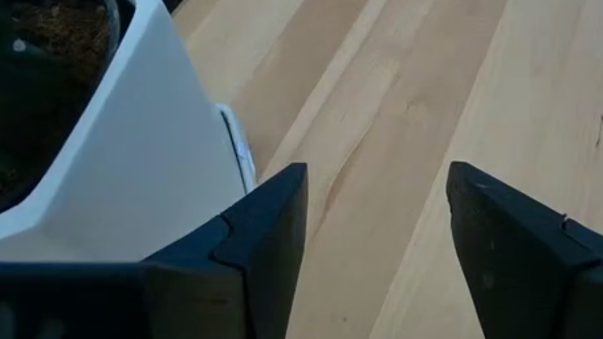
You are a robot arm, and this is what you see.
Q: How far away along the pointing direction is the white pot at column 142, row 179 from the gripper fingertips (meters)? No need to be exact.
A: 0.03 m.
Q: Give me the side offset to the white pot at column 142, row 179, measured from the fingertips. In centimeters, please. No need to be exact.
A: 8 cm to the left.
